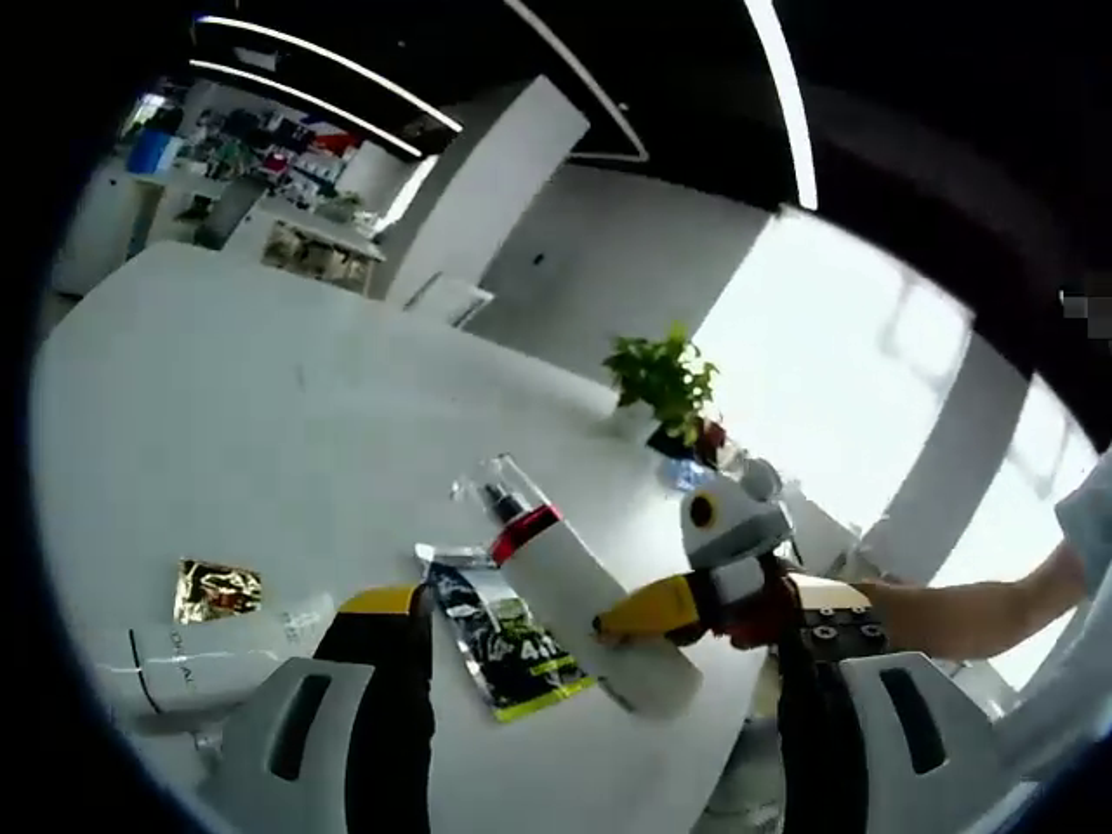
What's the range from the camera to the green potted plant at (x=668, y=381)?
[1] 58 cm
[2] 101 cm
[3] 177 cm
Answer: [2] 101 cm
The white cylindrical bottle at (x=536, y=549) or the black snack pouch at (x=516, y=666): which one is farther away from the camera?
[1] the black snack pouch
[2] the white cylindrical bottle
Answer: [1] the black snack pouch
